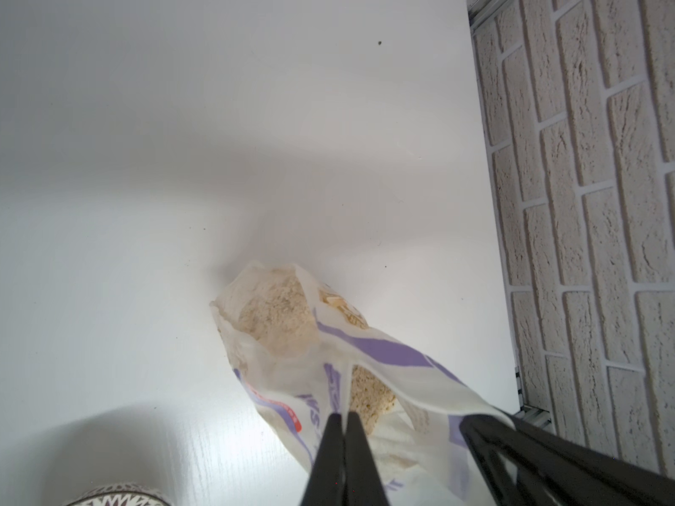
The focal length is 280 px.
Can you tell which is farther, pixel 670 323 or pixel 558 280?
pixel 558 280

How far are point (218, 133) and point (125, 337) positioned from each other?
203mm

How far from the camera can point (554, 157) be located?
47.2 centimetres

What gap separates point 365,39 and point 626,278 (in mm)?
501

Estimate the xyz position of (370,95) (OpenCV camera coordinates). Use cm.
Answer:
(4.6, -20.6, 39.8)

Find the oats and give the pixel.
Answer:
(276,307)

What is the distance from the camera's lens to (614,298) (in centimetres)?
41.7

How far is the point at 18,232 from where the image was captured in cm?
23.1

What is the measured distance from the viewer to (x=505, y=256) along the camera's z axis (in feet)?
1.83

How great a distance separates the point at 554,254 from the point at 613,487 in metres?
0.48

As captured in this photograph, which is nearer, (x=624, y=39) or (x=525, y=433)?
(x=525, y=433)

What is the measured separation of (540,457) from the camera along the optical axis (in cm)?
11.7

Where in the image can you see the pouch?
[385,349]

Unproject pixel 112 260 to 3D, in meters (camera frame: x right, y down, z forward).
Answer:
(-0.196, 0.006, 0.254)

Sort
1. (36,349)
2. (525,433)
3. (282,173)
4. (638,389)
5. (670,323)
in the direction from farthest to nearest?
(638,389) > (670,323) > (282,173) > (36,349) > (525,433)

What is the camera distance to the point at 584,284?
44.9 centimetres

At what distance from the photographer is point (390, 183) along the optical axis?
0.40 meters

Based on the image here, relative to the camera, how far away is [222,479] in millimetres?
275

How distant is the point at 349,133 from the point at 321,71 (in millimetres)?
79
